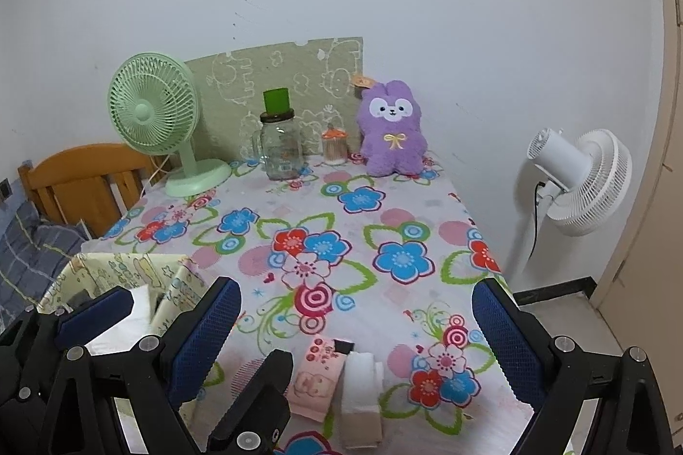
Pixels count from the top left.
If the robot turned its wrist camera as little as possible so that the white fan just slipped out of view, would it turn right or left? -> left
A tool is carried from the white fan straight over to the purple plush bunny. Does it head left or right in the picture? -> left
